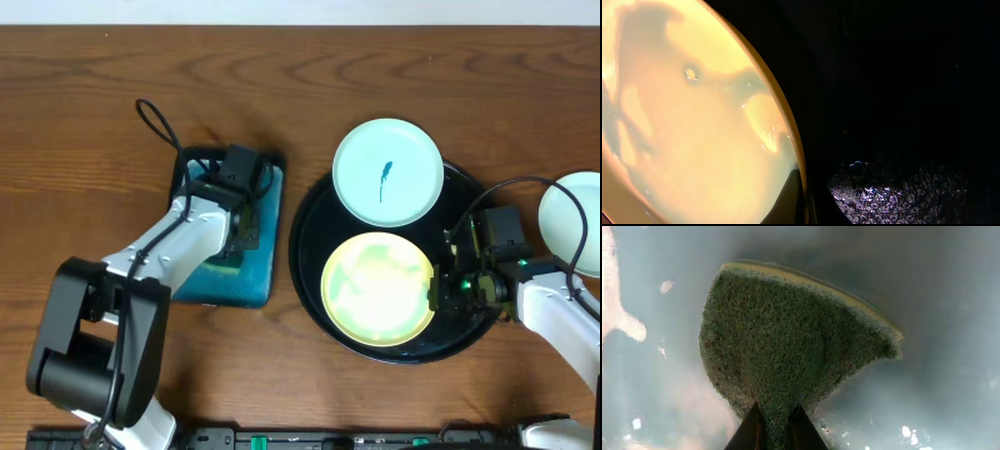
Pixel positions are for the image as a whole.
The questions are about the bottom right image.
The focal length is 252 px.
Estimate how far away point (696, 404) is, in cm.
11.1
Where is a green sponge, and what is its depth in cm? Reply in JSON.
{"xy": [783, 343], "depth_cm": 8.5}
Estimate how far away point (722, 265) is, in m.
0.095
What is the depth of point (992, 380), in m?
0.088
